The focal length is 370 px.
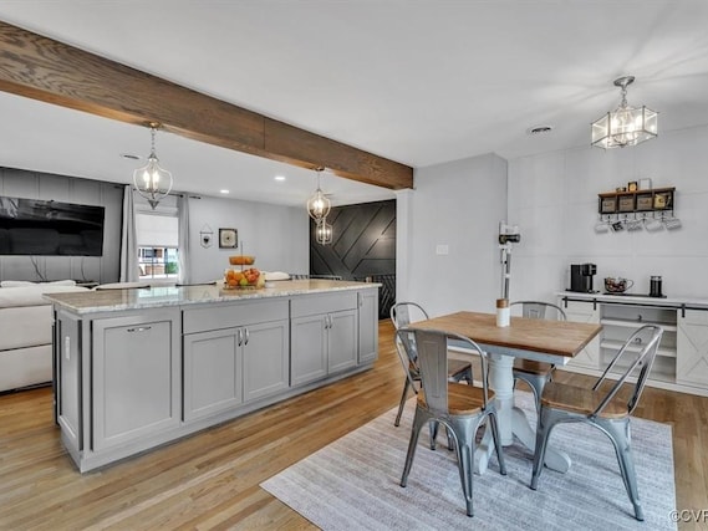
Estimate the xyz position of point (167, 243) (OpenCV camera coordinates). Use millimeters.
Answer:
(-3631, -437, 7202)

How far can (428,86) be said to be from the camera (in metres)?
2.83

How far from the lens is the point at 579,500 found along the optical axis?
1.96 metres

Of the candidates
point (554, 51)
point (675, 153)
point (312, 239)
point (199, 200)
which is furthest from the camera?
point (312, 239)

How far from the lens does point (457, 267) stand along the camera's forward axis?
501 centimetres

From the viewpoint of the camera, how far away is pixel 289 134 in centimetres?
358

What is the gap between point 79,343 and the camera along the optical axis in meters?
2.16

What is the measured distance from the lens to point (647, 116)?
2.60 metres

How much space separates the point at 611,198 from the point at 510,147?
1.21 metres

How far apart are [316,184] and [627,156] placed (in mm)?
4278

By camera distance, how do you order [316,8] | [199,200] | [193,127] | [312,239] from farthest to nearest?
1. [312,239]
2. [199,200]
3. [193,127]
4. [316,8]

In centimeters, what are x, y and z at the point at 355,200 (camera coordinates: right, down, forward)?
(2, -141, 811)

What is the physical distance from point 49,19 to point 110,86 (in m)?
0.46

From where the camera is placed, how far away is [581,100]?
3.06 meters

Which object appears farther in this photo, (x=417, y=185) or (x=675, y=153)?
(x=417, y=185)

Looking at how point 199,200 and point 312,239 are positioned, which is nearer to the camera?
point 199,200

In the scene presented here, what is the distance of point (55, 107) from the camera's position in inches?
120

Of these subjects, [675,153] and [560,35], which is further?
[675,153]

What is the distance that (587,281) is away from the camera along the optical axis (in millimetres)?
4261

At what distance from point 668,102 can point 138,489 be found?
470cm

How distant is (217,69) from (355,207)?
6.01 m

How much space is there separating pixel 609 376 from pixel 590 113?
8.74 ft

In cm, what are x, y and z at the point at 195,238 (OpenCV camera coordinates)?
(-320, -55, 749)
